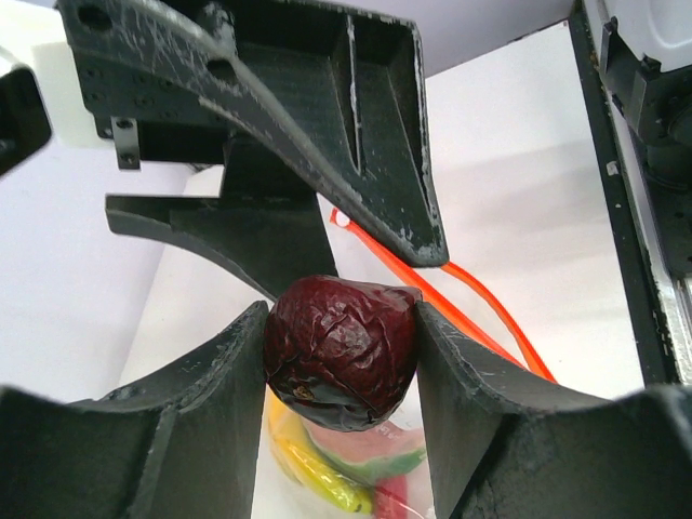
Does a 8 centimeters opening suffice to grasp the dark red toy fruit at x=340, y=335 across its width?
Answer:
Yes
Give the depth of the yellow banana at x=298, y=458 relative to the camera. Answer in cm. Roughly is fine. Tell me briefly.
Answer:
Somewhere near 35 centimeters.
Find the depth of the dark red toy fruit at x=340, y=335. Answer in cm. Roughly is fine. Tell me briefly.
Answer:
11 centimeters, roughly.
